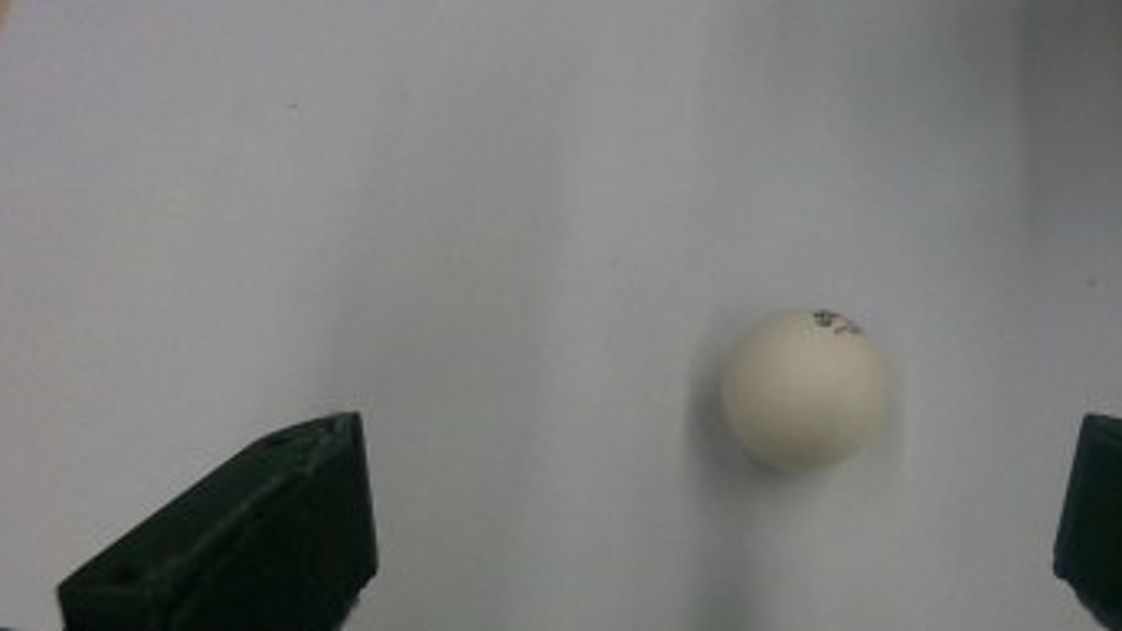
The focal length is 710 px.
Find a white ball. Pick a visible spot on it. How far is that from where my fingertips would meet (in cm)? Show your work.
Where the fingertips would meet: at (715, 433), depth ~ 11.2 cm
White ball: at (806, 371), depth ~ 15.9 cm
Ahead = object depth - fingertip depth = 15.9 - 11.2 = 4.7 cm
Right of the fingertips ~ 2.5 cm
Down from the fingertips ~ -1.1 cm
Straight-line distance = sqrt(ahead**2 + right**2 + down**2) = sqrt(4.7**2 + 2.5**2 + (-1.1)**2) = 5.4 cm
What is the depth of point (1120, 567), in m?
0.067
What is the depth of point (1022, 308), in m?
0.198
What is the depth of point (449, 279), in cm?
22.1
